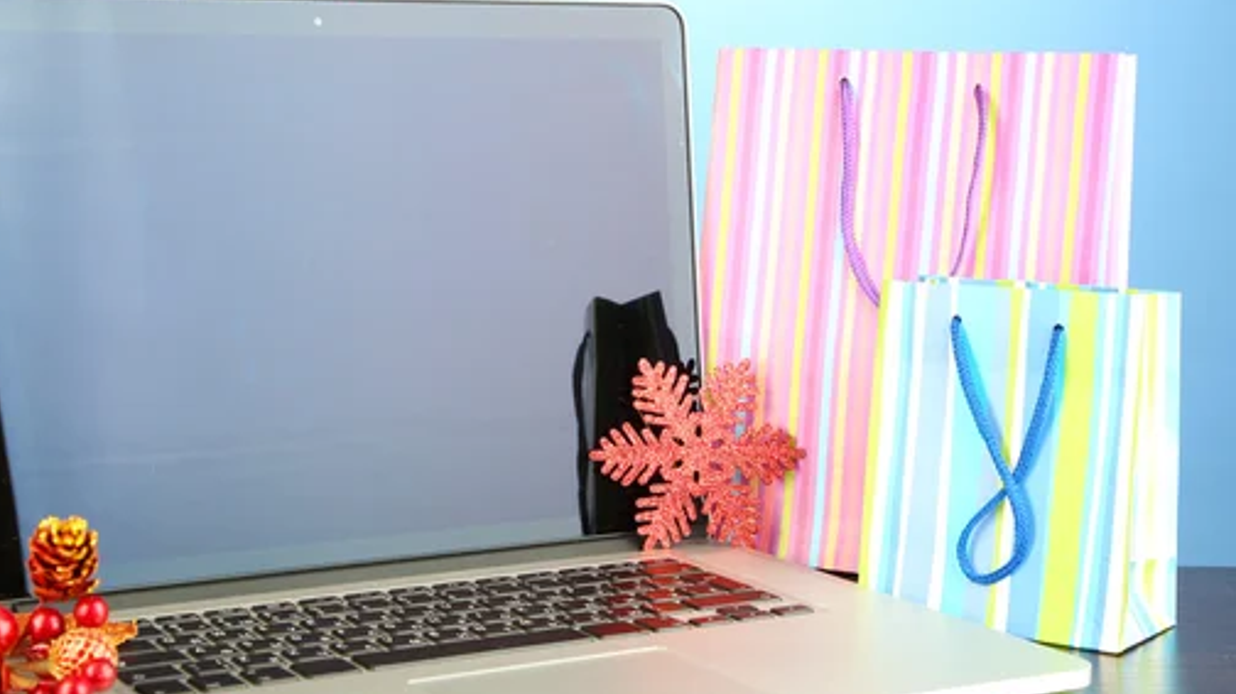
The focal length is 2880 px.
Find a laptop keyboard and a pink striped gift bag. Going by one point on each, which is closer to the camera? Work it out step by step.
Laptop keyboard: pixel (432, 624), depth ≈ 109.3 cm
Pink striped gift bag: pixel (891, 217), depth ≈ 126.3 cm
Depths: 109.3 < 126.3
Closer: laptop keyboard
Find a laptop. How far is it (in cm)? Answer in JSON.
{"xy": [344, 386], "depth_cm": 120.3}
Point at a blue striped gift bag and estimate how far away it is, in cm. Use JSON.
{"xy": [1026, 459], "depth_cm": 114.4}
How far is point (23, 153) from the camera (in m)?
1.140
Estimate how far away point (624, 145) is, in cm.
126.8
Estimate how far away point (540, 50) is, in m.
1.248
